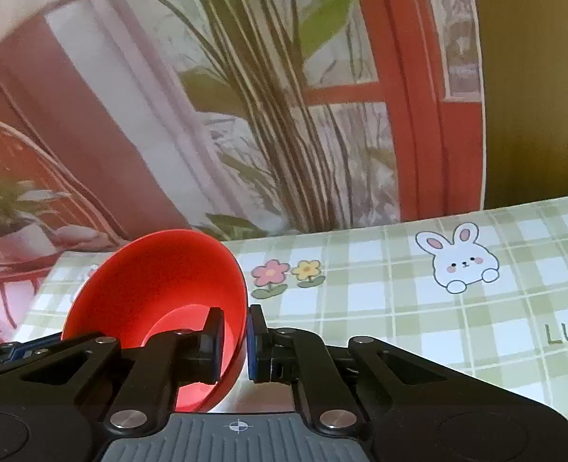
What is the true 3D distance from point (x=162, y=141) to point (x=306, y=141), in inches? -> Around 6.5 inches.
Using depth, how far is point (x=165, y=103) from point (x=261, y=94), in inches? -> Around 4.1 inches.
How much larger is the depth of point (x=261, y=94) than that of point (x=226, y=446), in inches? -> Around 11.5 inches.
